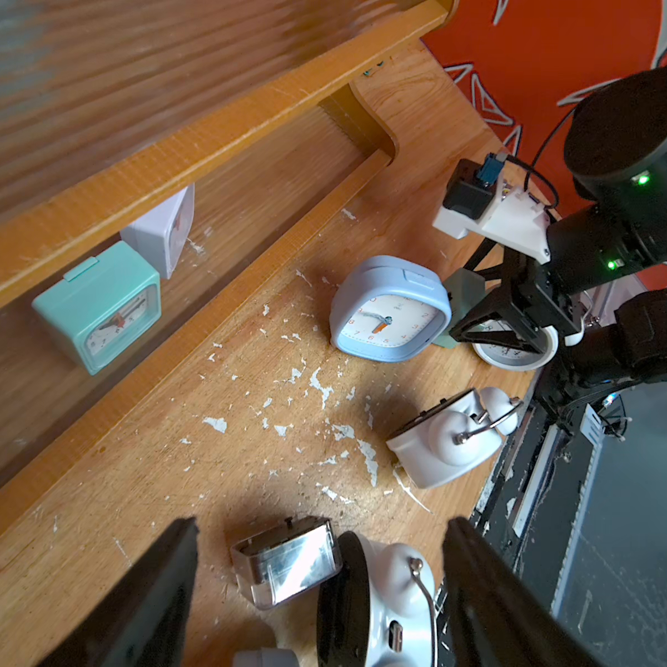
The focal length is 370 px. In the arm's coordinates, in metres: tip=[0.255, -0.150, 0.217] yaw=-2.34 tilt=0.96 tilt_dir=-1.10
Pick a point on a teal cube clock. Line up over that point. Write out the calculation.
Teal cube clock: at (100, 309)
Where the gripper would land: (196, 511)
Error right in the picture ≈ -0.076 m
Error up in the picture ≈ 0.097 m
Picture right, in the arm's axes = (cos(yaw), sin(yaw)) = (cos(-2.34), sin(-2.34)) = (-0.696, -0.718)
Picture up, in the arm's axes = (-sin(yaw), cos(yaw)) = (0.718, -0.696)
Move = error right × picture right + error up × picture up = -0.076 × (-0.696, -0.718) + 0.097 × (0.718, -0.696) = (0.123, -0.013) m
New position = tip + move = (0.255, -0.150) + (0.123, -0.013) = (0.378, -0.163) m
Distance to move = √(0.123² + (-0.013)²) = 0.124 m
Lined up to begin with (within 0.02 m)? 0.124 ≥ 0.02, so no
